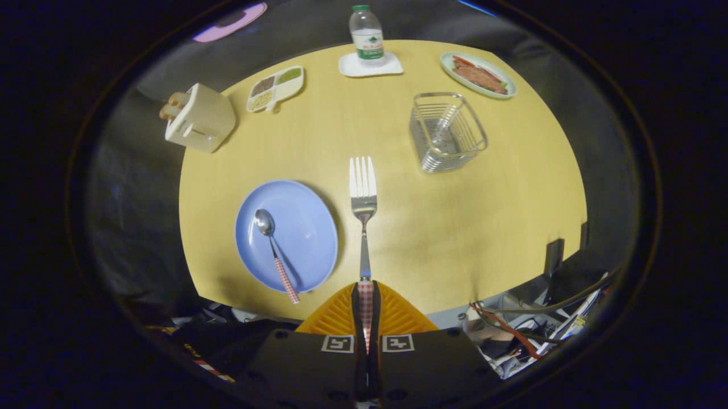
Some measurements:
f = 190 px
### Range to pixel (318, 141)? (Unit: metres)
Around 0.304 metres

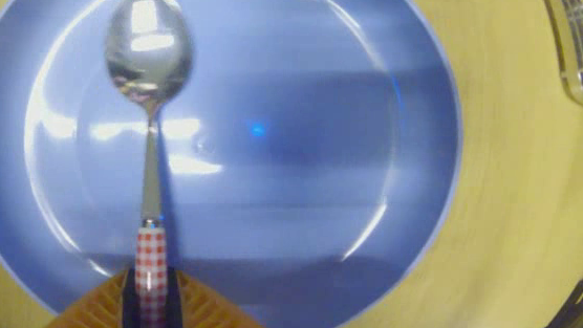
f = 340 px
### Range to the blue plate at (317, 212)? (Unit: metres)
Around 0.155 metres

